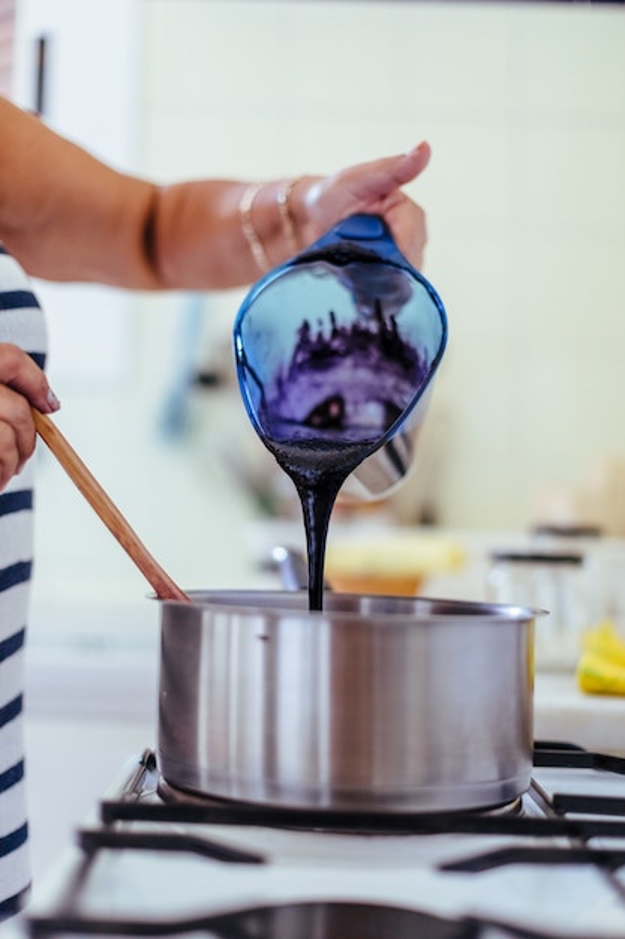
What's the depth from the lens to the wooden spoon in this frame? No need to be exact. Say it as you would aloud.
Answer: One hundred three centimetres.
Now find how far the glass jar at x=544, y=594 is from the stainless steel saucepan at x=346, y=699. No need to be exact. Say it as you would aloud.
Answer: Eighty-five centimetres.
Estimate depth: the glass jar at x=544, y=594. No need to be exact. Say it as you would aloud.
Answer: One hundred seventy-five centimetres.
